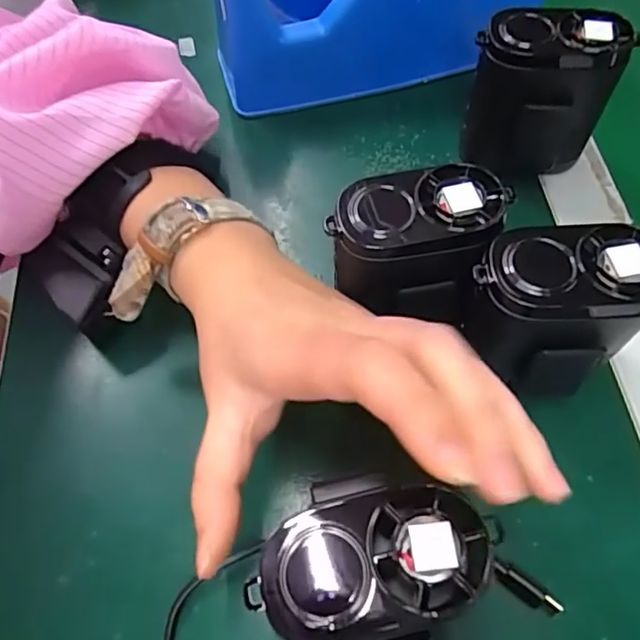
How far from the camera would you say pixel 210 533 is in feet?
0.599

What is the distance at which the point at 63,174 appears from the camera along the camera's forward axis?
23.7cm

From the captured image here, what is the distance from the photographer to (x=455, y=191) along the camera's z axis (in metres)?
0.224

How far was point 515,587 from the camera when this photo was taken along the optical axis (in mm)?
229

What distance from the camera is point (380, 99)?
362 mm

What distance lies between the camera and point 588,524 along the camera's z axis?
247 mm

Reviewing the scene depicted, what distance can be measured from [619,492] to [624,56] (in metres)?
0.198

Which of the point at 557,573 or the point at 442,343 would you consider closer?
the point at 442,343

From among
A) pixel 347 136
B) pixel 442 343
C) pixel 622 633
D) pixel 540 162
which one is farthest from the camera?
pixel 347 136

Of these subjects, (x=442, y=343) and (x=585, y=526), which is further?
(x=585, y=526)

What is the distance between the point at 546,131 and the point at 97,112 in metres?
0.221

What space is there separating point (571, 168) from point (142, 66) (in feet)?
0.793

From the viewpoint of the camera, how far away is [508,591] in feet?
0.751

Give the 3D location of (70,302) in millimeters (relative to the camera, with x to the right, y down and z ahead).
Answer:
(-117, -9, 264)

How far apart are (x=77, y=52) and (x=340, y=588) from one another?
0.755ft

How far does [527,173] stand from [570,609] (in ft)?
0.733

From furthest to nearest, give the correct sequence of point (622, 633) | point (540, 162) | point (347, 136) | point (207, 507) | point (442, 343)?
point (347, 136)
point (540, 162)
point (622, 633)
point (207, 507)
point (442, 343)

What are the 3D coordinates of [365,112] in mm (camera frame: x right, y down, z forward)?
(29, -134, 360)

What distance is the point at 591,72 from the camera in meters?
0.261

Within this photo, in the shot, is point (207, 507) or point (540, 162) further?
point (540, 162)

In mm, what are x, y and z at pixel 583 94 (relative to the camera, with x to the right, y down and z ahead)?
(128, -109, 271)

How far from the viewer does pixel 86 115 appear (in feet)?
0.775

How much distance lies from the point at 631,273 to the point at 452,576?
0.124m
